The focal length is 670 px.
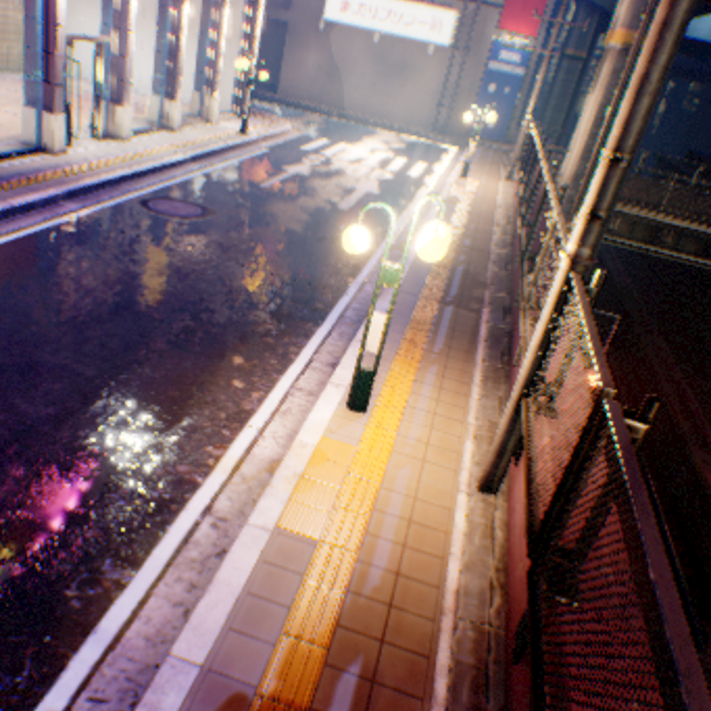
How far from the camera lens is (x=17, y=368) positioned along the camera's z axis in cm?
695

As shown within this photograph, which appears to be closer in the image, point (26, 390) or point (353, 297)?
point (26, 390)

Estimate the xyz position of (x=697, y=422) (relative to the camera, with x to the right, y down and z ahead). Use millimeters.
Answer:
(12011, 2418, 24267)

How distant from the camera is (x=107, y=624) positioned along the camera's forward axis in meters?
4.38

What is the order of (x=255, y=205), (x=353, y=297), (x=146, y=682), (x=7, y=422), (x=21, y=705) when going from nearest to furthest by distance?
(x=21, y=705) < (x=146, y=682) < (x=7, y=422) < (x=353, y=297) < (x=255, y=205)

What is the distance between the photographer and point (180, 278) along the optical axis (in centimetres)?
1020

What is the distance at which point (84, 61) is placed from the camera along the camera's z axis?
25.1 m

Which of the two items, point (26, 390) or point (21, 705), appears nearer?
point (21, 705)

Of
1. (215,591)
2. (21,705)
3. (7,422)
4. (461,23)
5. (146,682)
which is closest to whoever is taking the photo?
(21,705)

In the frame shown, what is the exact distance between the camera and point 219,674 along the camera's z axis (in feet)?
13.2

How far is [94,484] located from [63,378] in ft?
6.07

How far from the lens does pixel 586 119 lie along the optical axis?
71.1 feet

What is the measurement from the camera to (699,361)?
30235 millimetres

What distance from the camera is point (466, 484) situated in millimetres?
6501

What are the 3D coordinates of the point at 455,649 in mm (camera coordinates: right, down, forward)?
(683, 2051, 4609)

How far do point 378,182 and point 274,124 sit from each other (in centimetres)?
704

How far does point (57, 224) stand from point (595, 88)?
57.7ft

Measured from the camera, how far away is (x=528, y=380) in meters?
5.84

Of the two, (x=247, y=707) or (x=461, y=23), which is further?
(x=461, y=23)

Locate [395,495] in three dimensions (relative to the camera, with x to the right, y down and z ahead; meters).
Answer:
(0.34, 1.29, 6.09)

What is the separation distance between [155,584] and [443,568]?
2250 millimetres

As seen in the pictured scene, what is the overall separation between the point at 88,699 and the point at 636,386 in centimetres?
2835

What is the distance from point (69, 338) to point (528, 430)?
17.7 ft
